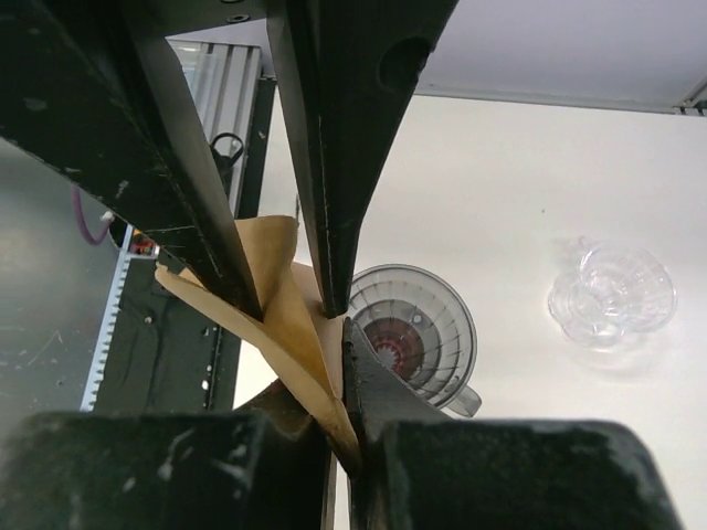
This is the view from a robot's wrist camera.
1. Estimate depth: pixel [674, 334]. Tell me briefly.
About 529 mm.
2. Estimate the distance between the camera and pixel [629, 360]. Tell me briefly.
512 mm or so.
3. What's the depth to pixel [254, 33]? Tell me briefly.
Roughly 649 mm from the viewpoint.
4. How far is pixel [619, 41] from where the picture was taken? Tell me briefly.
638 mm from the camera.
5. What's the z-distance of pixel [264, 113] from the camera? Tell me briefly.
Depth: 627 mm.
6. Estimate the camera's range to pixel [577, 149]. Tell me briefly.
630 mm.
7. How much distance separates the camera from pixel [61, 274]? Answer in a sentence.
It's about 505 mm away.
